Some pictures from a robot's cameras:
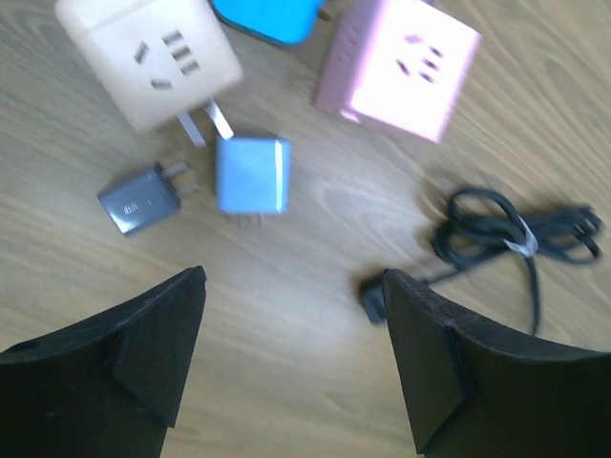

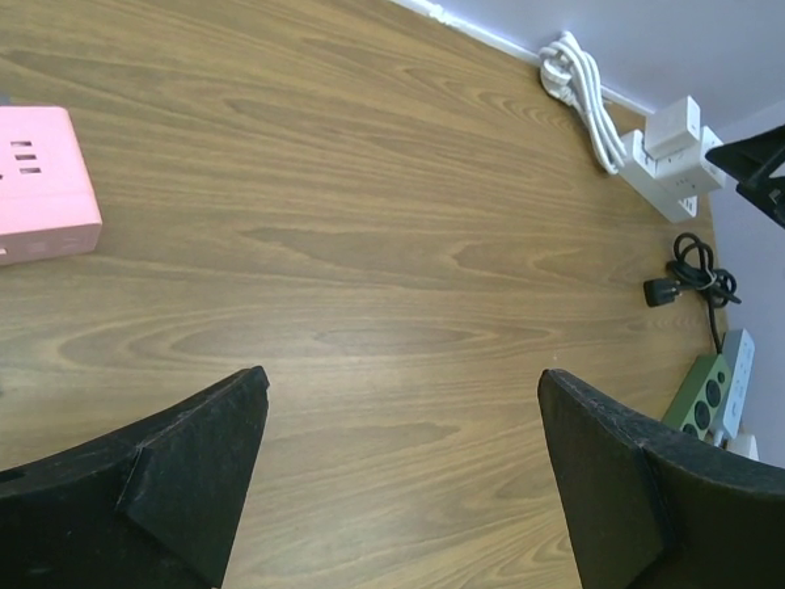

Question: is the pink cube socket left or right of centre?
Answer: left

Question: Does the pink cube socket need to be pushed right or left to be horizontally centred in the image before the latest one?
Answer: left

